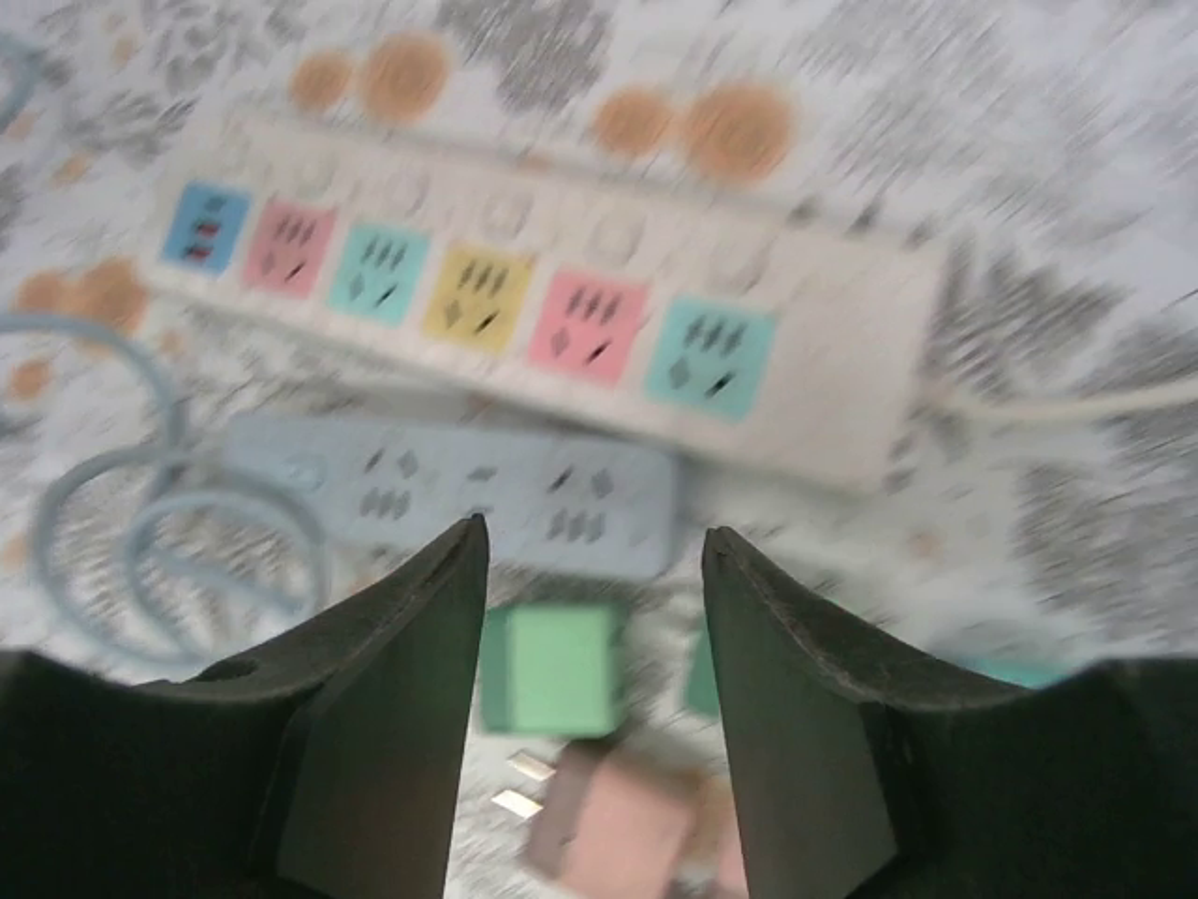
camera depth of the white power strip @ 738,336: 229 mm
the white power strip @ 738,336 est. width: 79 mm
